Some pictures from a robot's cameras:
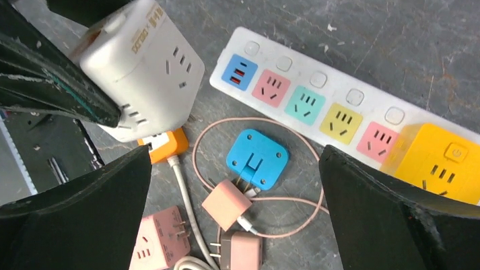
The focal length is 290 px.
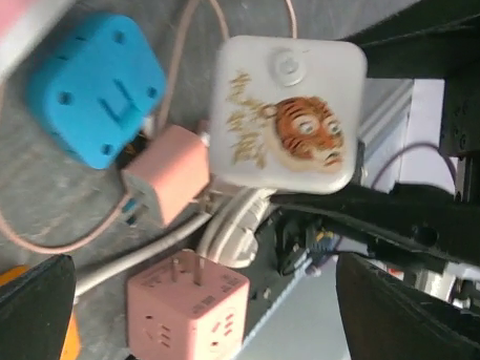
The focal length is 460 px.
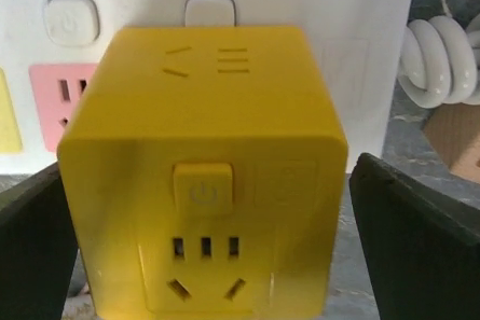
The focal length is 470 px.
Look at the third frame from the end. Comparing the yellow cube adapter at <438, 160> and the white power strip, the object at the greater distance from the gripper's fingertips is the white power strip.
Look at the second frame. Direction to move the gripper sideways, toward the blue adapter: left.
